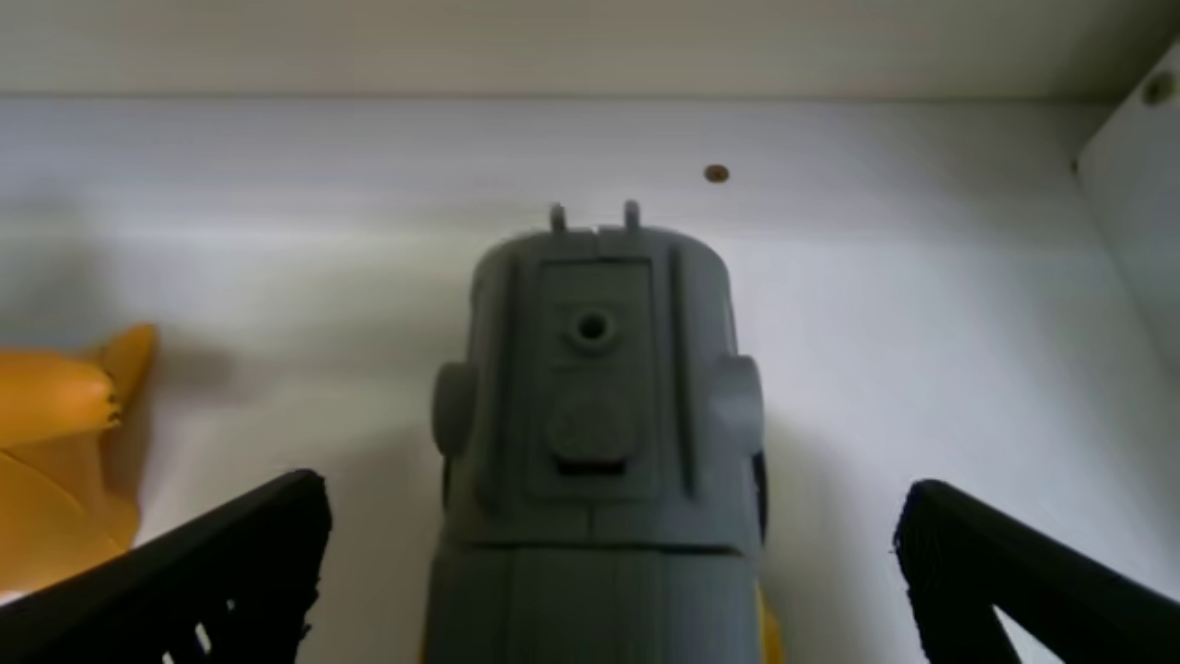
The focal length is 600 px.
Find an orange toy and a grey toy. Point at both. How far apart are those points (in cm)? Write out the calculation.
Orange toy: at (67, 395), depth ≈ 10.3 cm
Grey toy: at (600, 399), depth ≈ 7.3 cm
Offset in the image plane ≈ 9.2 cm
Depth offset = 10.3 - 7.3 = 3.0 cm
Total distance = √(offset in the image plane² + depth offset²) = √(9.2² + 3.0²) = 9.7 cm
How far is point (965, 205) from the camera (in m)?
0.173
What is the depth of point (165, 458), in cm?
15.1
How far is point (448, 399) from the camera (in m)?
0.081
